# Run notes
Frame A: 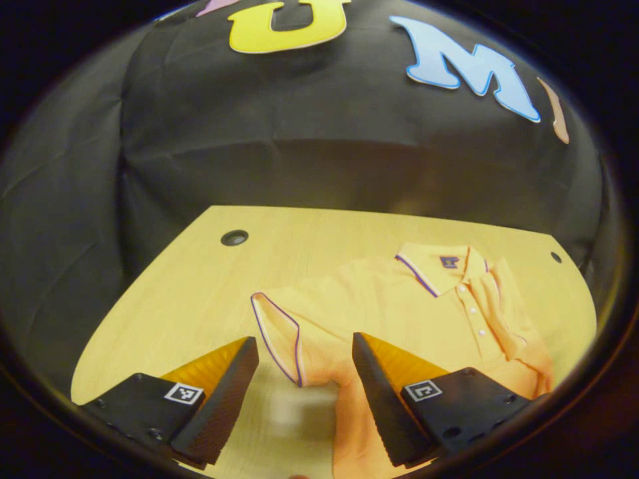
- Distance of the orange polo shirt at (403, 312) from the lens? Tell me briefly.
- The depth is 244 millimeters.
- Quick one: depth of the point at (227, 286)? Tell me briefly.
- It's about 282 millimeters away.
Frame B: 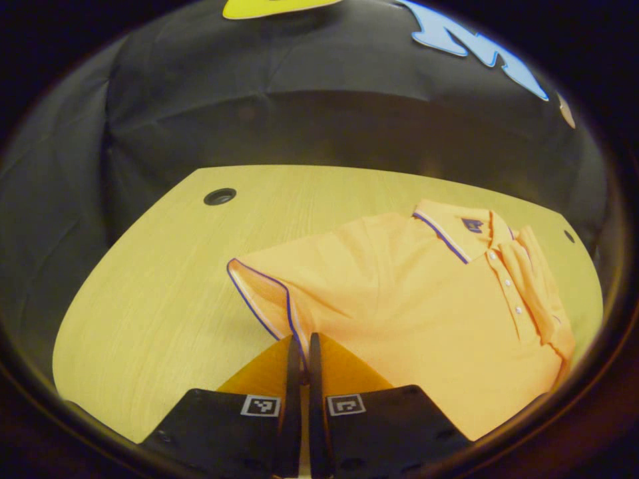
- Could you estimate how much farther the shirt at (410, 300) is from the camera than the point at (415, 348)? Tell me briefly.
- 35 millimeters.
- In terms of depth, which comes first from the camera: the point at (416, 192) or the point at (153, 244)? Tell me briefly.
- It looks like the point at (153, 244) is nearer.
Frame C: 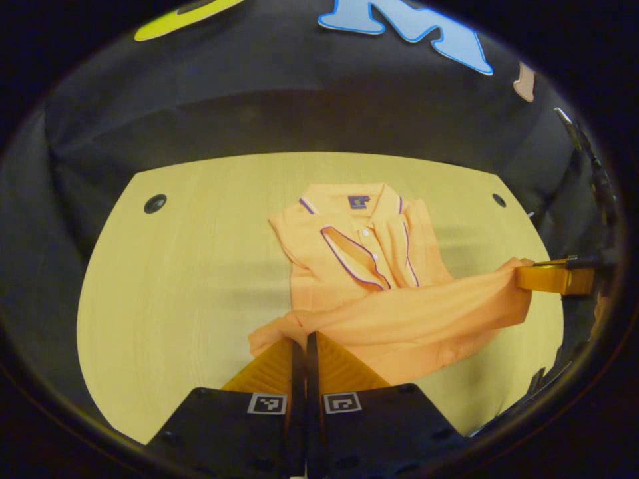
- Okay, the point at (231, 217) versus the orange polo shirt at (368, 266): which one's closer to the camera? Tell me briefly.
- Should be the orange polo shirt at (368, 266).
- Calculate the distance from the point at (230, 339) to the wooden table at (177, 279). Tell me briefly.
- ~139 millimeters
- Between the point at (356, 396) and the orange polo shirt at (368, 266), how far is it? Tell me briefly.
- That's roughly 251 millimeters.
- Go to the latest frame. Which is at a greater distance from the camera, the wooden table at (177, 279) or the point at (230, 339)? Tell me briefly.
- Probably the wooden table at (177, 279).
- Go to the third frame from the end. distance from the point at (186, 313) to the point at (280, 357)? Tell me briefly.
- approx 148 millimeters
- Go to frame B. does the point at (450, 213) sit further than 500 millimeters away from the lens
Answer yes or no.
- No
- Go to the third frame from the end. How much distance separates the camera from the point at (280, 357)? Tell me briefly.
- Approximately 192 millimeters.
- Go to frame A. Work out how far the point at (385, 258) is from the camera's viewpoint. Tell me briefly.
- 345 millimeters or so.
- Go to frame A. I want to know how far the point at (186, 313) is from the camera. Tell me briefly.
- Estimated at 232 millimeters.
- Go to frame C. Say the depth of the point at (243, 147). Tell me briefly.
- About 440 millimeters from the camera.
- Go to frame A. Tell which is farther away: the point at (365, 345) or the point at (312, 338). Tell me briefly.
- It's the point at (312, 338).
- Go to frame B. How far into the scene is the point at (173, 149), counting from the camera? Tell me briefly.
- I'd say 406 millimeters.
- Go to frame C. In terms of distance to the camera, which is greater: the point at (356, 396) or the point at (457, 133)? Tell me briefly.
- The point at (457, 133) is deeper.
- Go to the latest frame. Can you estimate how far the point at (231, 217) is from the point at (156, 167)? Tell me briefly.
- About 348 millimeters.
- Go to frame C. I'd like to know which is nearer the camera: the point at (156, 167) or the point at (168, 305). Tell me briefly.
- The point at (168, 305) is the nearer one.
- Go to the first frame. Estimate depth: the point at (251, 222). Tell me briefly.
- About 451 millimeters.
